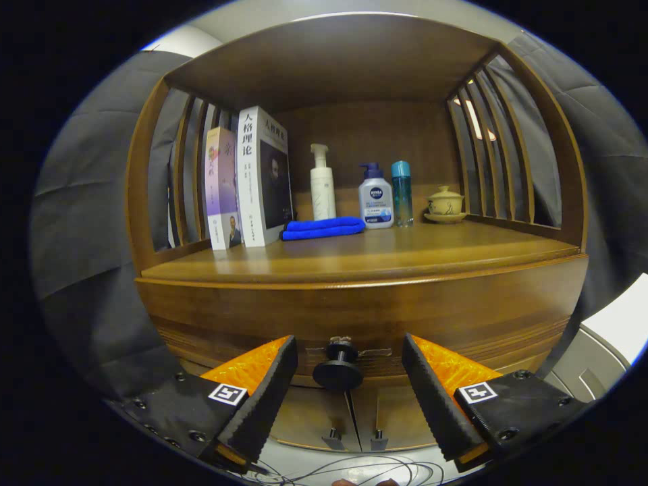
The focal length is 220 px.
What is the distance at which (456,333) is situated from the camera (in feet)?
0.482

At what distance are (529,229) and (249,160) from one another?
428 millimetres

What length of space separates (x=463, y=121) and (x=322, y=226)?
431 mm

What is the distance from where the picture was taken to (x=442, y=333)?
0.150 m

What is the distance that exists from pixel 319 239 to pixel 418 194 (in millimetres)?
278

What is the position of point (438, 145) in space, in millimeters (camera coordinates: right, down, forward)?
(261, -272, 426)

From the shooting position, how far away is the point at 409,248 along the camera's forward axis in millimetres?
217

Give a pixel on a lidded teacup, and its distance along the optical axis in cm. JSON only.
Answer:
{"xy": [445, 202], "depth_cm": 36.0}

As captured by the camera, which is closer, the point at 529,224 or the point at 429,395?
the point at 429,395

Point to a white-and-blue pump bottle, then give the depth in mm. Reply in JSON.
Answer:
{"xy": [376, 196], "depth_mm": 375}

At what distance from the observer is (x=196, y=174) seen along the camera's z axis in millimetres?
338

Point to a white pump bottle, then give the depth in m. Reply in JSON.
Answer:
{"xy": [322, 183], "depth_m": 0.397}

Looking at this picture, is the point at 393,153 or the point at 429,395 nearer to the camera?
the point at 429,395

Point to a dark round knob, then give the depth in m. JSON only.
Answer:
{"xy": [338, 370], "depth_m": 0.128}

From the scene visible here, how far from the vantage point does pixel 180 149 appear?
28.6cm

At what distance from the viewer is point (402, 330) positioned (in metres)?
0.155

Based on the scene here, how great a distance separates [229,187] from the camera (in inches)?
13.65

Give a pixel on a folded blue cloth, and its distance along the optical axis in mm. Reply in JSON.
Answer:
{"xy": [322, 228], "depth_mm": 350}

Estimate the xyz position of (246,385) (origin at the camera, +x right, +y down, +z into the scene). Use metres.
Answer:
(-0.039, 0.074, 0.077)

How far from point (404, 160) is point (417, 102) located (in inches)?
7.95

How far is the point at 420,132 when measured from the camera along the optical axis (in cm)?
42.9

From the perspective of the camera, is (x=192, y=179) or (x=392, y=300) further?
(x=192, y=179)
